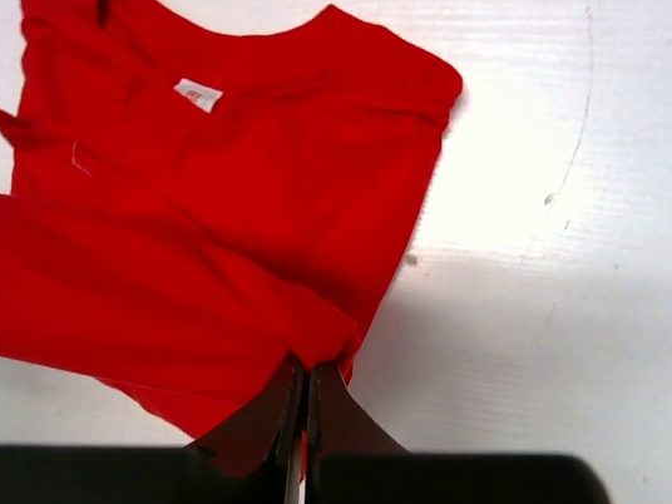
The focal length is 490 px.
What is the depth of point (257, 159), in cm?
27.0
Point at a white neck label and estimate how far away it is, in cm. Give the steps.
Position in the image: (197, 93)
Edge pixels: (180, 81), (215, 103)
Size in pixels = sqrt((215 - 180)^2 + (103 - 81)^2) = 41 px
True size: about 2.4 cm
Distance = focal length * true size / size in pixels = 490 * 2.4 / 41 = 28.7 cm
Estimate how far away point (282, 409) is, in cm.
9.5
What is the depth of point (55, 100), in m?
0.292
